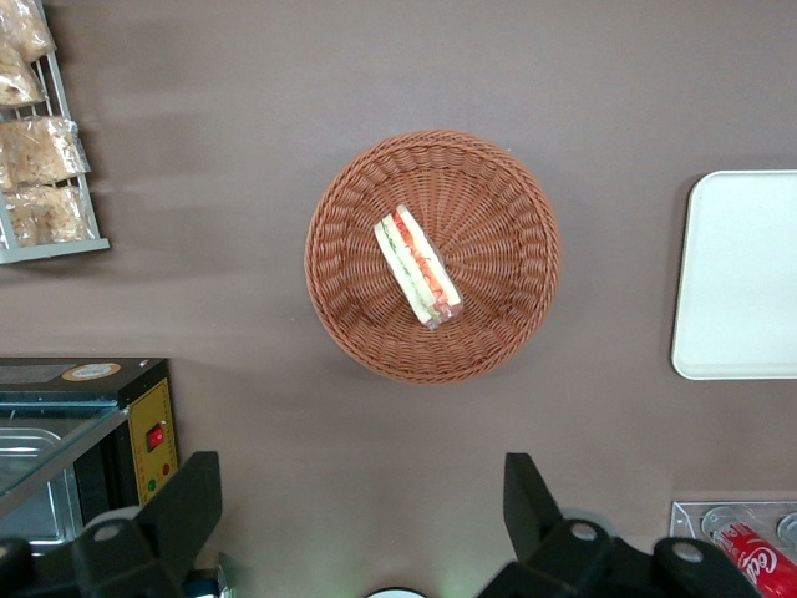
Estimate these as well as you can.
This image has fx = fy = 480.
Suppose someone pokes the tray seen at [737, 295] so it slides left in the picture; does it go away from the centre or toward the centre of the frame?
toward the centre
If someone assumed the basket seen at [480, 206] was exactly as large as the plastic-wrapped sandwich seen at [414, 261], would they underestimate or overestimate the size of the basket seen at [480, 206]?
underestimate
